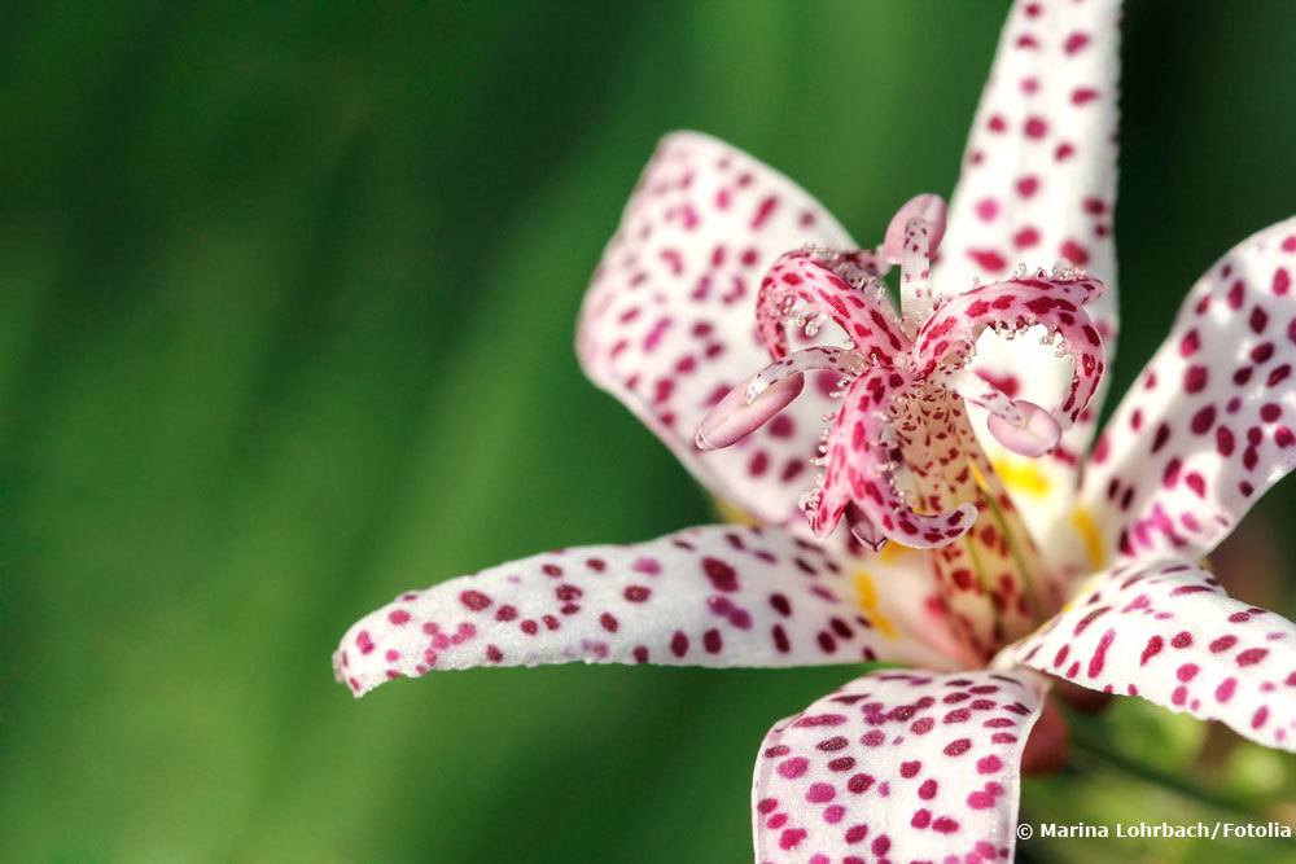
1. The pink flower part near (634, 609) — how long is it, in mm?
24
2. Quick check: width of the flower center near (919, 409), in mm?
17
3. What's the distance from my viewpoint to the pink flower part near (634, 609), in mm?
107
